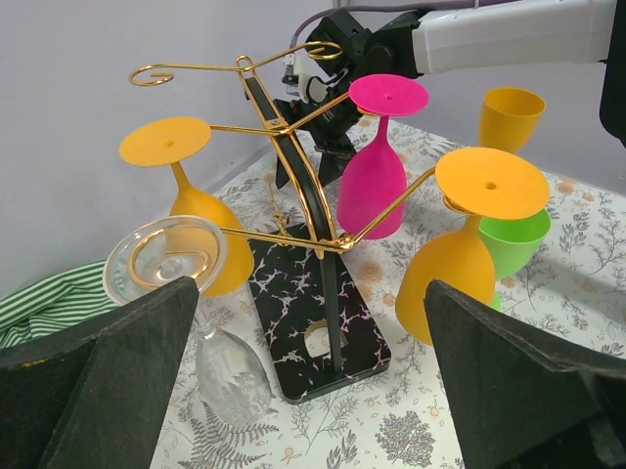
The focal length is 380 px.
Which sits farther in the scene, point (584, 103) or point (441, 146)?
point (441, 146)

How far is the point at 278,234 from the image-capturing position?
2.040 feet

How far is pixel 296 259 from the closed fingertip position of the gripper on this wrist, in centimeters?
42.0

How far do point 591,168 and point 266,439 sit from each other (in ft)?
2.351

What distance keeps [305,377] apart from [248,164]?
468 millimetres

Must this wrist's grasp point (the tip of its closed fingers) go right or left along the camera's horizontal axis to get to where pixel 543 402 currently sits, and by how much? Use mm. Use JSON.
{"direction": "right", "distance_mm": 48}

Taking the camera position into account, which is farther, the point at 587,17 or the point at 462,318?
the point at 587,17

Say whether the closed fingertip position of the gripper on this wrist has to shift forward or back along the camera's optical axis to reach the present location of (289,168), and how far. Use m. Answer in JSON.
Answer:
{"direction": "forward", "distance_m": 0.149}

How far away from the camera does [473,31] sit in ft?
1.189

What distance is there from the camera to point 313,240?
274 mm

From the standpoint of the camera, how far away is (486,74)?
711 mm

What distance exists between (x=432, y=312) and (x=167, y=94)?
580 mm

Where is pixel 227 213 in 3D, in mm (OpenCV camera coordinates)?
(-87, -26, 377)

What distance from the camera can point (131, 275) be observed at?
0.711 feet

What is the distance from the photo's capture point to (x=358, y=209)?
434mm

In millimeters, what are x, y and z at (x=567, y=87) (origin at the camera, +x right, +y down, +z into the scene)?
(430, -260, 640)

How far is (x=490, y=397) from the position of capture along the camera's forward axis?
3.73 inches

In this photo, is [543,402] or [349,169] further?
[349,169]

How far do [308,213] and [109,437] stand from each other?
20.4 cm

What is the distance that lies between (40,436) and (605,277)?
658 millimetres

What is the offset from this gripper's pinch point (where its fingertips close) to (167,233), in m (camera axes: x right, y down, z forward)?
(-0.088, -0.023, 0.085)

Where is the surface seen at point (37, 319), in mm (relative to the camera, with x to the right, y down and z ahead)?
(-391, 113, 529)

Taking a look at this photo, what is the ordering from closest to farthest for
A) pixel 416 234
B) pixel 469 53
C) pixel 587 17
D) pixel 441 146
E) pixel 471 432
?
1. pixel 471 432
2. pixel 587 17
3. pixel 469 53
4. pixel 416 234
5. pixel 441 146

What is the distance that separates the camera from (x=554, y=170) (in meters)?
0.733

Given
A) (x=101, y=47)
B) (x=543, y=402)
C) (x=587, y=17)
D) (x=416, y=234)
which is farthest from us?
(x=416, y=234)

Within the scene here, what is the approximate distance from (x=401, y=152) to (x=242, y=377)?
582 mm

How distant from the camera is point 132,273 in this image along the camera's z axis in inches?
8.56
